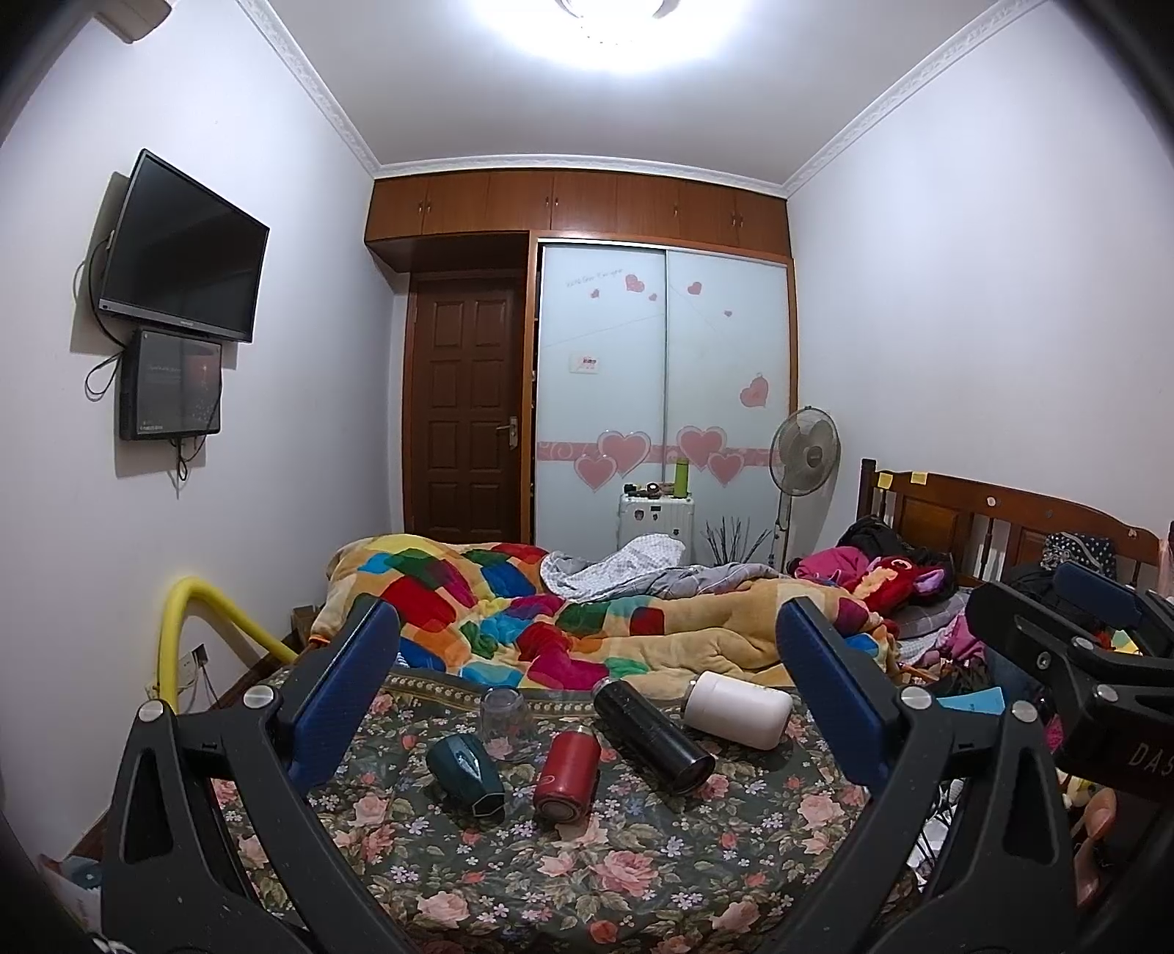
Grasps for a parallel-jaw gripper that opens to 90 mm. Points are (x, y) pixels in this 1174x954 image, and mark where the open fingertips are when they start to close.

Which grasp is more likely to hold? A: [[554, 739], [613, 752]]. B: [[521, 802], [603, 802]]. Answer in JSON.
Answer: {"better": "B", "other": "slips"}

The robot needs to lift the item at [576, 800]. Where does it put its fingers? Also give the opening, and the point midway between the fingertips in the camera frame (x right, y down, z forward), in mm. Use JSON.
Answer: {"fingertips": [[536, 774], [604, 784]], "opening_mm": 77, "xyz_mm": [-21, 341, 419]}

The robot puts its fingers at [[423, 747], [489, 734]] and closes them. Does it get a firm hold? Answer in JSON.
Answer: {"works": false, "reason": "misses"}

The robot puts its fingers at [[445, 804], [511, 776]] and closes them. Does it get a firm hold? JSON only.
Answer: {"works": true}

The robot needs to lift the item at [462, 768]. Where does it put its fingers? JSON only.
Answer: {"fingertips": [[435, 792], [508, 776]]}

